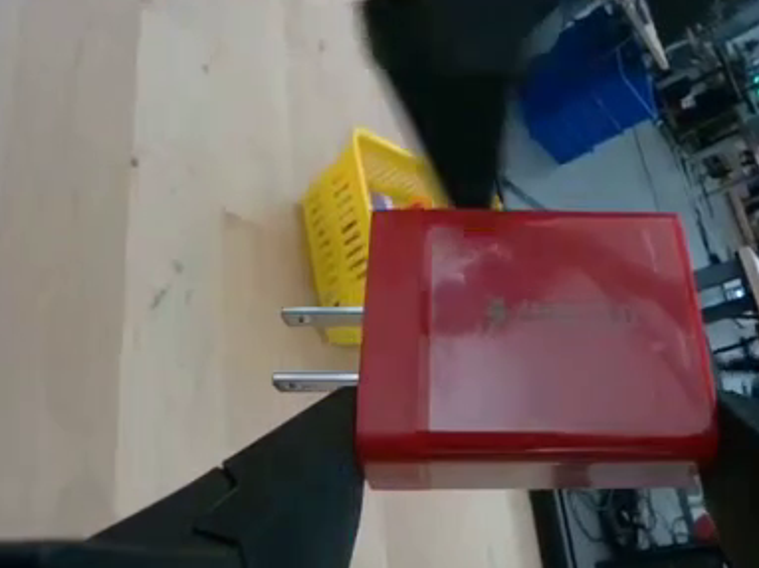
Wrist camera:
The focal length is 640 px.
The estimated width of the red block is 5.3 centimeters.
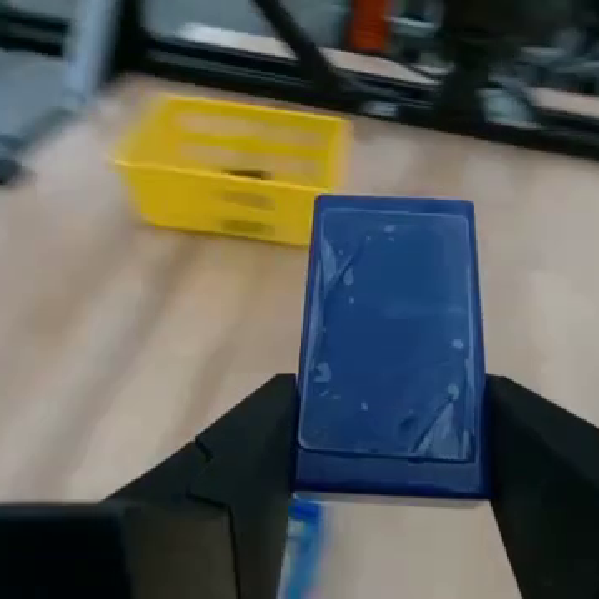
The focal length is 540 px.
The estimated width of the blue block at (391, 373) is 3.2 centimeters.
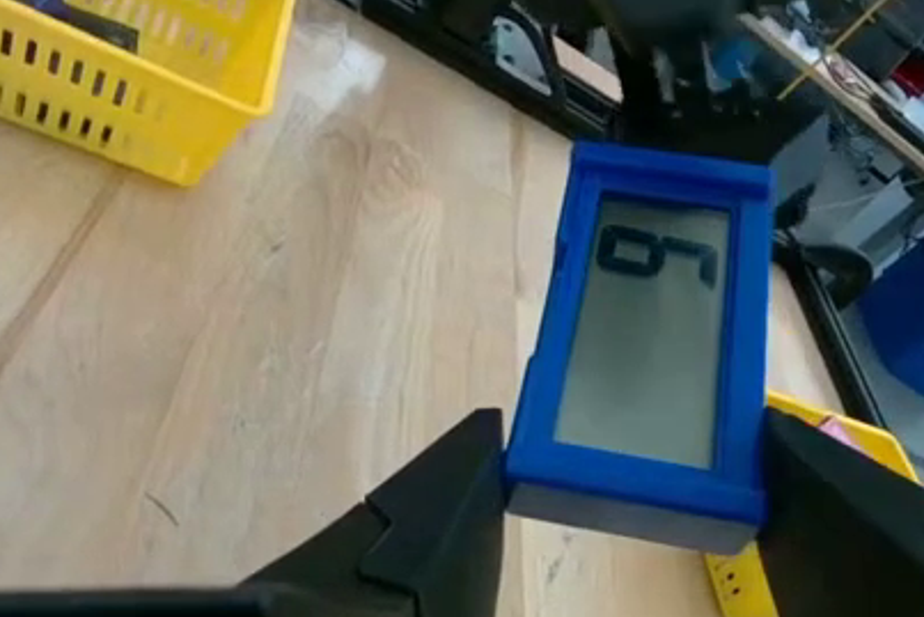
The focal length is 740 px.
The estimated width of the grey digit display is 2.1 centimeters.
